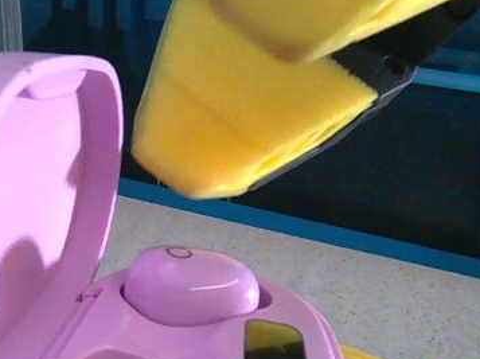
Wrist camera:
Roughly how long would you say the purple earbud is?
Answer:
2.3 centimetres.
